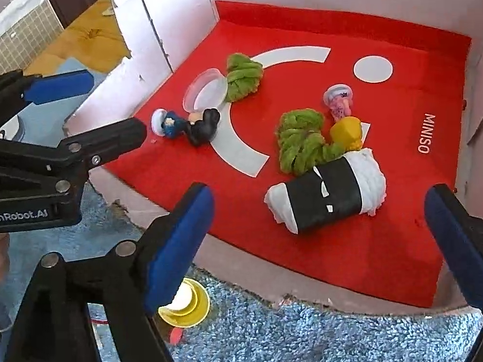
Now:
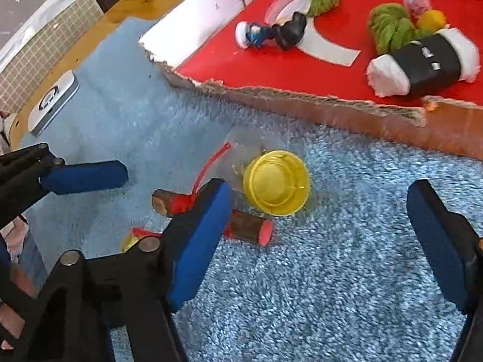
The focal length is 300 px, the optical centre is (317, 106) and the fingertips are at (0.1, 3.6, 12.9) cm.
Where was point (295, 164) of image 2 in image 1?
[197, 285]
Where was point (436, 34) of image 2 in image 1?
[343, 157]
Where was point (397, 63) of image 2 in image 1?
[289, 202]
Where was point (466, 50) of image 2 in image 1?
[370, 183]
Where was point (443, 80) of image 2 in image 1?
[337, 220]
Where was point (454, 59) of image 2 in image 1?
[355, 195]
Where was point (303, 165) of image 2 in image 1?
[203, 287]
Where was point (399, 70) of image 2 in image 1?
[290, 213]
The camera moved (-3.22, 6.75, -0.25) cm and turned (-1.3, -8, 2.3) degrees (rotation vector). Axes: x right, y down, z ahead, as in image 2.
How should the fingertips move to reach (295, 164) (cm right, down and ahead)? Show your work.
In image 1: (197, 285)
Lens distortion: too large to triangulate
Depth by eye ≈ 14.0 cm
Right of the camera = (x - centre x) × depth / focal length = (295 - 317) × 14.0 / 300 = -1.0 cm
Down from the camera = (y - centre y) × depth / focal length = (164 - 106) × 14.0 / 300 = 2.7 cm
Offset = (right, down, depth) - fingertips = (-1.0, 2.7, 14.0) - (0.1, 3.6, 12.9) = (-1.1, -0.9, 1.1) cm
Between the fingers? maybe
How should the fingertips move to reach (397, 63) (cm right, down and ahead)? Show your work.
In image 1: (289, 202)
Lens distortion: small
Without the rotation = (289, 202) rotated by (1.3, 8, -2.3) degrees = (335, 195)
Disparity in y = 195 - 63 = 132 px
Pixels from centre = 195 - 106 = 89 px
Depth = (focal length × move down - pixels from centre × move ahead) / disparity = (300 × 6.75 - 89 × (-0.25)) / 132 = (2025 - (-22.25)) / 132 = 2047.25 / 132 = 15.5 cm
Right of the camera = (x - centre x) × depth / focal length = (397 - 317) × 15.5 / 300 = 4.1 cm
Down from the camera = (y - centre y) × depth / focal length = (63 - 106) × 15.5 / 300 = -2.2 cm
Offset = (right, down, depth) - fingertips = (4.1, -2.2, 15.5) - (0.1, 3.6, 12.9) = (4.0, -5.8, 2.6) cm
Between the fingers? no
